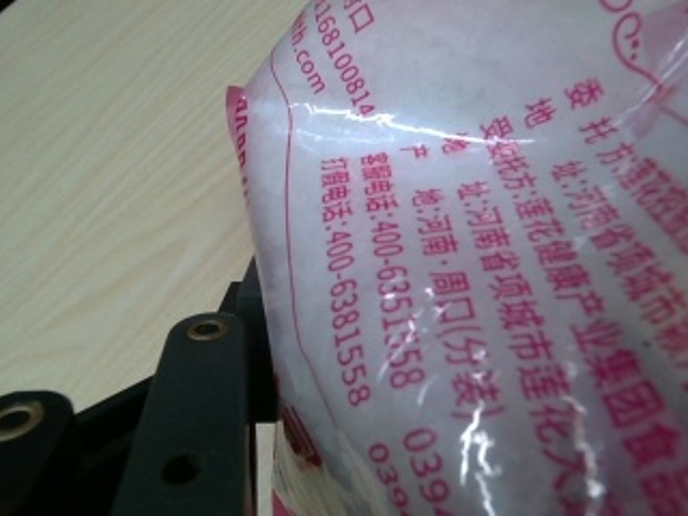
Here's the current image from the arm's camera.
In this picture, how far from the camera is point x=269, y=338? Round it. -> 0.08 metres
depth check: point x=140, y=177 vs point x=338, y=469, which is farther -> point x=140, y=177
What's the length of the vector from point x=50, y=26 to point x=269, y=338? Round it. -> 0.37 metres
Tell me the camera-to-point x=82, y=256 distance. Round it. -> 0.21 metres
